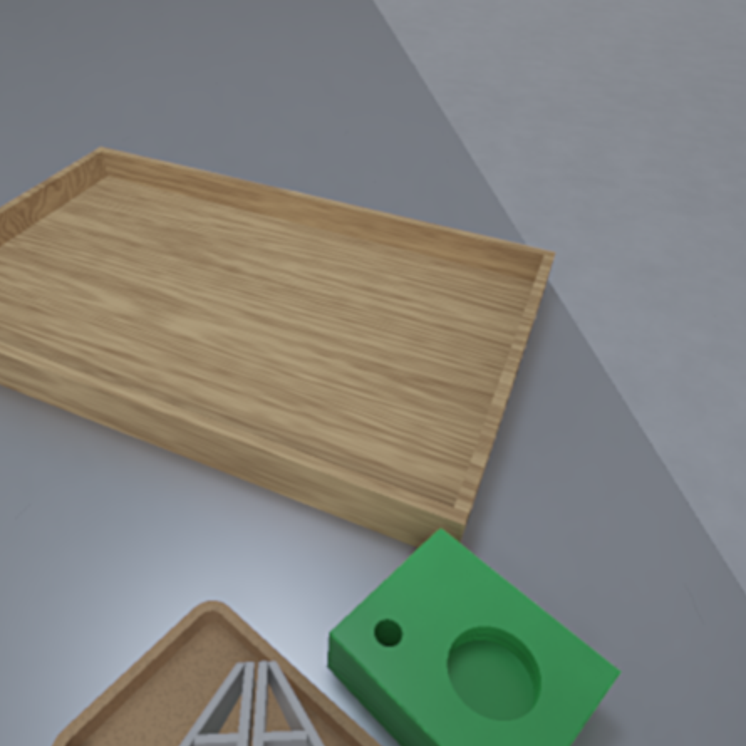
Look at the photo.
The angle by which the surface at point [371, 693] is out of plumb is 0°.
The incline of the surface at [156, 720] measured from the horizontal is 0°.
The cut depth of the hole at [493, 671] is 0.9 cm.
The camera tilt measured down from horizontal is 43°.
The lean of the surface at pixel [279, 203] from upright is 0°.
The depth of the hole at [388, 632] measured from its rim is 1.6 cm.
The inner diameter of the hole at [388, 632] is 0.8 cm.
